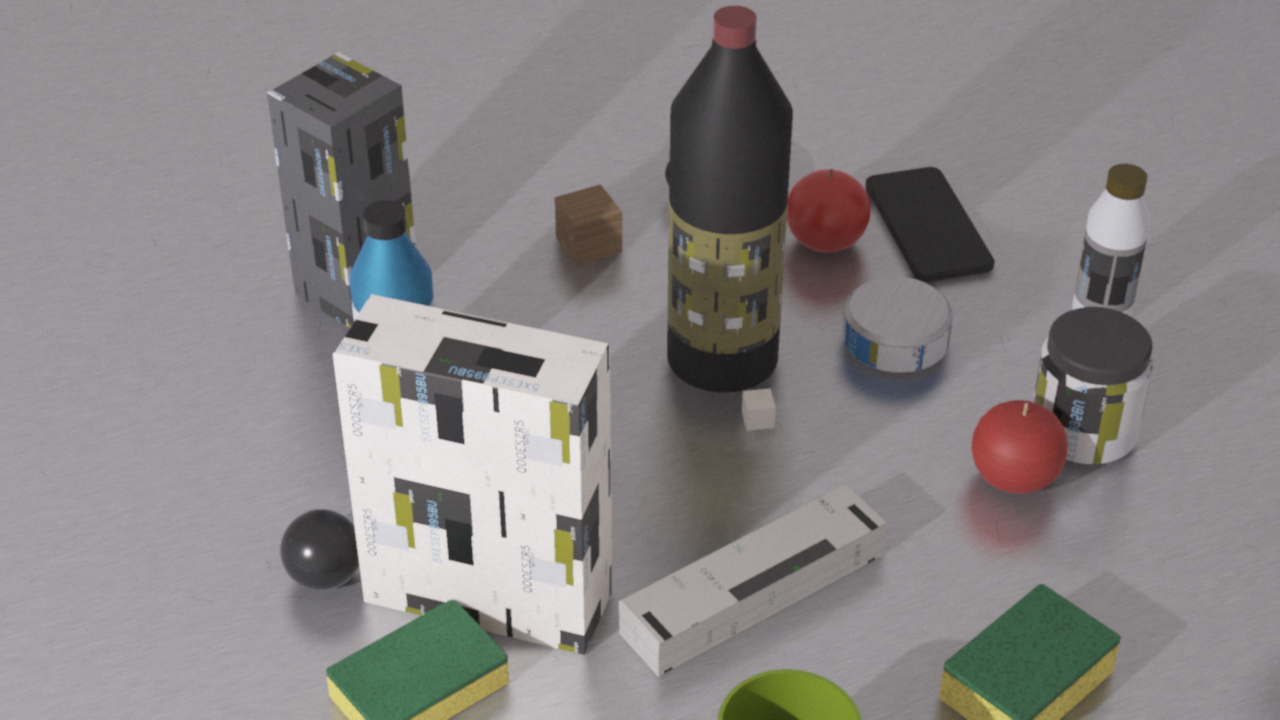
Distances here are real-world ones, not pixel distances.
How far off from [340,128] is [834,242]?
0.42 metres

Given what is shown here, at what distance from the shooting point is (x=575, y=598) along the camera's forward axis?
54.48 inches

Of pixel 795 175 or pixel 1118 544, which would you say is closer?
pixel 1118 544

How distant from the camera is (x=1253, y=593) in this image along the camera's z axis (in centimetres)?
146.3

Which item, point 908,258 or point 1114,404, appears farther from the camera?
point 908,258

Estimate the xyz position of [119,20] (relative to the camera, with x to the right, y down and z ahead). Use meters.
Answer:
(-0.501, -0.327, 2.015)

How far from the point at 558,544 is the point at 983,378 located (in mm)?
437

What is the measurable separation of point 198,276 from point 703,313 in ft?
1.45

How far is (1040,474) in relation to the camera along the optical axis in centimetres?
150.1

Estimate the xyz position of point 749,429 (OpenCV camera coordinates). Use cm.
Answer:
(8.3, 5.3, 158.6)

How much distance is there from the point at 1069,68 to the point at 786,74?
0.871ft

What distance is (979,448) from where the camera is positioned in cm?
151.4

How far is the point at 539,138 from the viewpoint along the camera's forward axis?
187.1 centimetres

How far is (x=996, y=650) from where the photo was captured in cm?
137.7

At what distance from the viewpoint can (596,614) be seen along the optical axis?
4.689 feet

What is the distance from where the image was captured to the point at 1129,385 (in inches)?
59.43

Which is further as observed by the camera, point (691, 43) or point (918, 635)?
point (691, 43)
